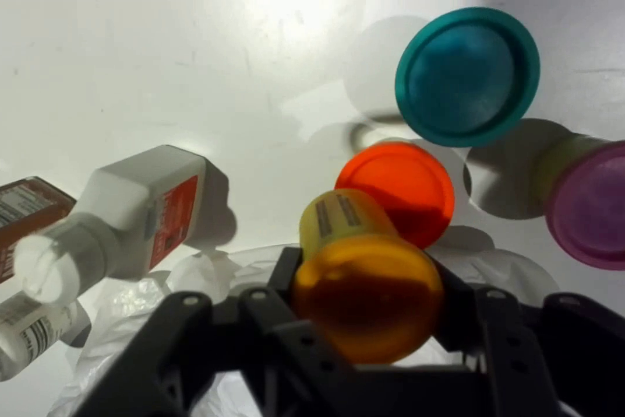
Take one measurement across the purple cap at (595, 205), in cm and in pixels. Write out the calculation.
True size ≈ 4.6 cm
Edges: (595, 151), (595, 266)
Apparent size = 266 − 151 = 115 px
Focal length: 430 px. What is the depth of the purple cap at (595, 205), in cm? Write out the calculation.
Distance = focal length × true size / apparent size = 430 × 4.6 / 115 = 17.2 cm
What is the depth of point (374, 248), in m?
0.14
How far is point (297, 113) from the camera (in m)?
0.24
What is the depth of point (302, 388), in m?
0.08
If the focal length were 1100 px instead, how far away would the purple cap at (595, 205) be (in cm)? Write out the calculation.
Distance = focal length × true size / apparent size = 1100 × 4.6 / 115 = 44.0 cm
